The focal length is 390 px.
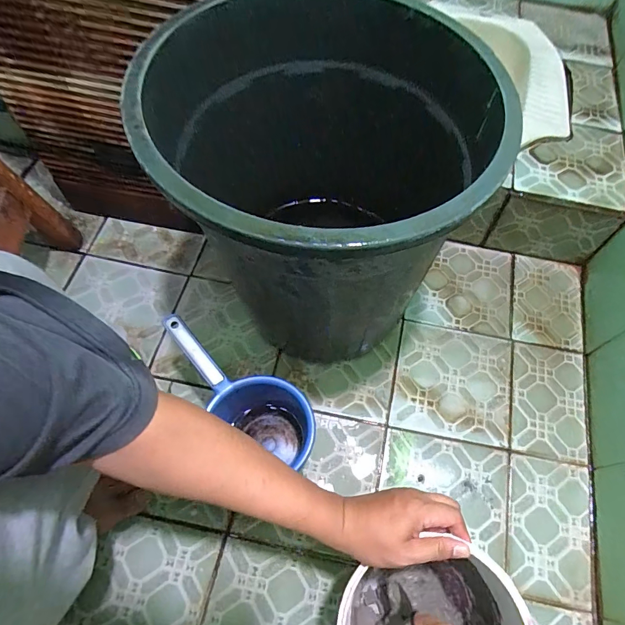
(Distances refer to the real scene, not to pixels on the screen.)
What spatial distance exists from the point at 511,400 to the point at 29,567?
0.650m

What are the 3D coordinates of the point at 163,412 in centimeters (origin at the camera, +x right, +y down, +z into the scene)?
(-11.6, 8.2, 31.6)

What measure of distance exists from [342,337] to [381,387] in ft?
0.390

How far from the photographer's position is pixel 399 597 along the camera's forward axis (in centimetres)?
42.7

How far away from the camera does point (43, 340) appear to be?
290mm

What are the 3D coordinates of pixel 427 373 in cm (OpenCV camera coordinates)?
(20.3, 11.1, 65.6)

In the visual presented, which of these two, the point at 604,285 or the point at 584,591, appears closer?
the point at 584,591

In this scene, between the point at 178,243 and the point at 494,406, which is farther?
the point at 178,243

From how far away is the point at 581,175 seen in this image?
27.19 inches

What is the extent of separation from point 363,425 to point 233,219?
1.348 feet

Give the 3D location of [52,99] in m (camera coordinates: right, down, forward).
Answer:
(-0.419, -0.340, 0.729)

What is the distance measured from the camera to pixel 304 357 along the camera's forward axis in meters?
0.656

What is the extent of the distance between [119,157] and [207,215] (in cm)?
52.6

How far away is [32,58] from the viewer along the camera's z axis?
0.694 meters

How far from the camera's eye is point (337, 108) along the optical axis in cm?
60.8

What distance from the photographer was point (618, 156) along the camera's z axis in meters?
0.716

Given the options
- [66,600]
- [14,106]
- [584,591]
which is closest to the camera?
[66,600]

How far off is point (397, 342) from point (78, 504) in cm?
50.1

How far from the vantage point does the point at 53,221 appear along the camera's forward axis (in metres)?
0.794

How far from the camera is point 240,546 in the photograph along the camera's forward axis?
53.7cm

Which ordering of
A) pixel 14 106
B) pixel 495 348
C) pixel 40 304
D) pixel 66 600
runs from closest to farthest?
pixel 40 304
pixel 66 600
pixel 495 348
pixel 14 106

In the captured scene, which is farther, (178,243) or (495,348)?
(178,243)

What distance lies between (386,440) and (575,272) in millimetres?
524
